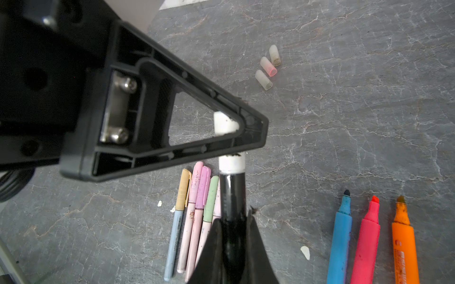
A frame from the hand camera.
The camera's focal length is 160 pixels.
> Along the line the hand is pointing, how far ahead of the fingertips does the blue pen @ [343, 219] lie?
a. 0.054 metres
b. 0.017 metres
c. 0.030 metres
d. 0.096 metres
a.
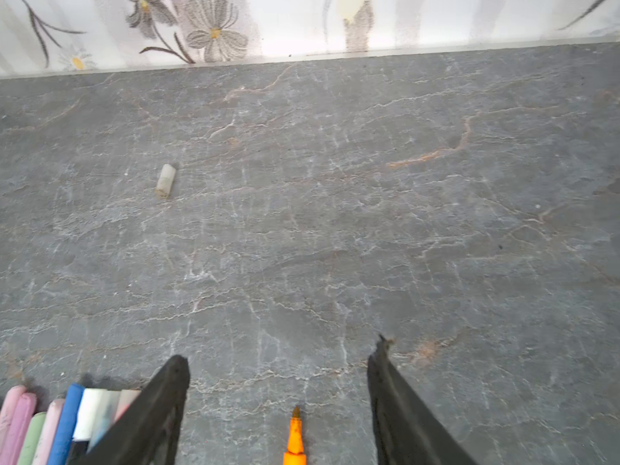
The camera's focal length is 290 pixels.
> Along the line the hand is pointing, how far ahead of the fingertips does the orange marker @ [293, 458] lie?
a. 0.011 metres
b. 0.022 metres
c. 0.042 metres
c.
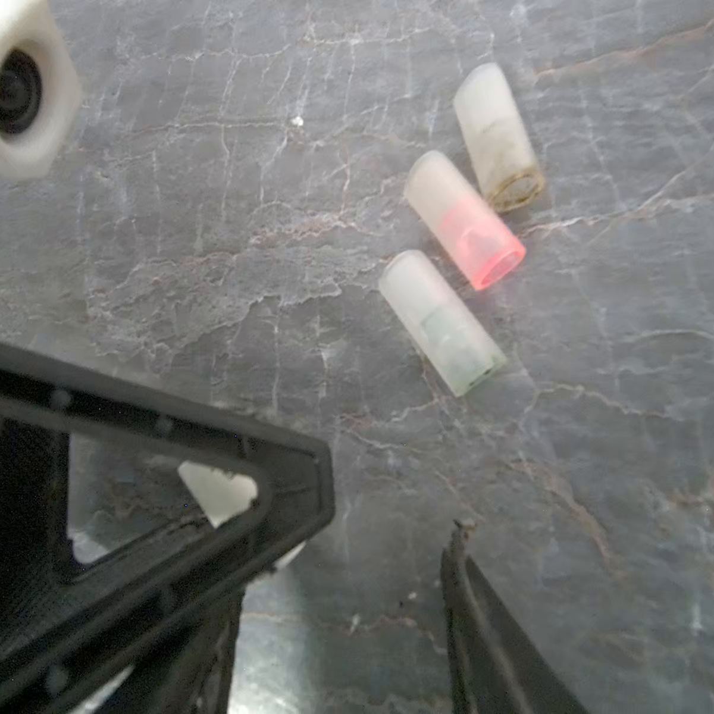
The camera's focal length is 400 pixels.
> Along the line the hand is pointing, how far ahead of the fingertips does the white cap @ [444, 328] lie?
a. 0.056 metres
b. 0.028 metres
b.
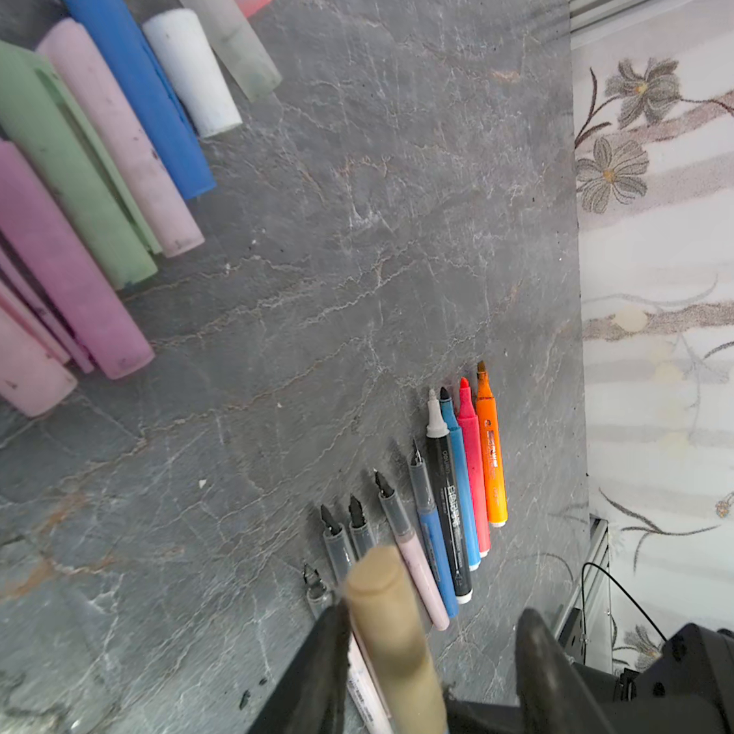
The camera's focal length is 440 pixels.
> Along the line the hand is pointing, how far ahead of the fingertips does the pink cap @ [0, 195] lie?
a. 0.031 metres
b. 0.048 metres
b.
